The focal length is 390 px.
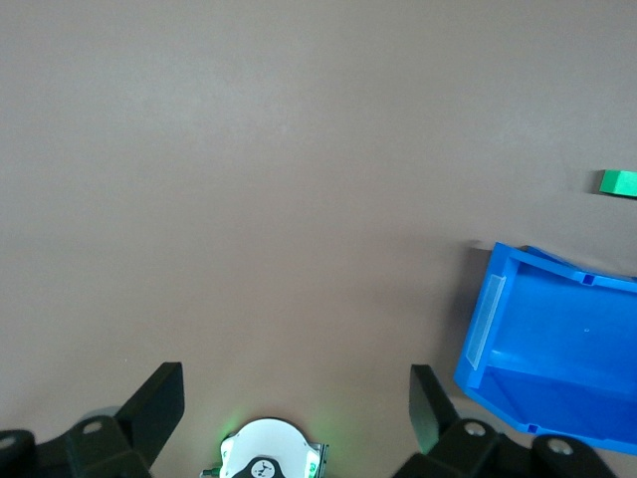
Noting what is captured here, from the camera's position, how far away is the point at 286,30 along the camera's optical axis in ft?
1.89

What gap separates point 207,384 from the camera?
2.312 ft

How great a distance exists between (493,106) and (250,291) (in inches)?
19.26

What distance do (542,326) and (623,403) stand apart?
0.606 feet

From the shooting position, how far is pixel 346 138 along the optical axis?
0.60 m

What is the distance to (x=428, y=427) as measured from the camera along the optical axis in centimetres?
12.4

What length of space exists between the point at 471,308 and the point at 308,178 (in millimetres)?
350

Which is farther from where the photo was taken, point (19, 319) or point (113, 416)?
point (19, 319)

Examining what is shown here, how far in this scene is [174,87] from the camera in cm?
60.1

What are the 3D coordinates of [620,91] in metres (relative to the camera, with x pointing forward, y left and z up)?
(0.574, -0.448, 0.228)

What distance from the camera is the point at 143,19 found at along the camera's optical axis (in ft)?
1.91

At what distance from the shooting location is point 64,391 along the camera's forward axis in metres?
0.72

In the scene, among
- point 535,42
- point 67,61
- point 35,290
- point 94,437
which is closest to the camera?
point 94,437

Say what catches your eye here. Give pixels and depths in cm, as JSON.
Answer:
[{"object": "green cube", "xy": [619, 181], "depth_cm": 56.5}]

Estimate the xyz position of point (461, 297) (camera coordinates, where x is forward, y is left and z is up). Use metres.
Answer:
(0.648, -0.235, -0.091)

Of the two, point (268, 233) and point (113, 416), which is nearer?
point (113, 416)

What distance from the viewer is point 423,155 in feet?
1.98

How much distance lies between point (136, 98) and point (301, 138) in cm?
26.9
